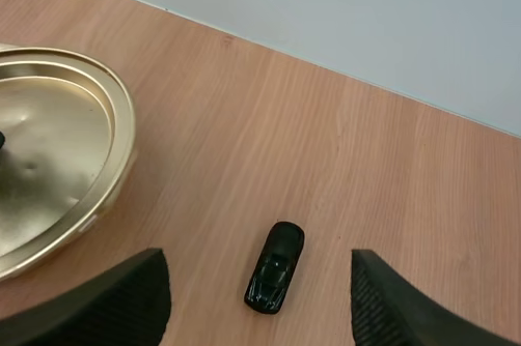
> What is the maximum extent of the little black toy car (centimeters)? Round it. Number only.
7
> The little black toy car: how wide (centimeters)? Round it. Number only.
3
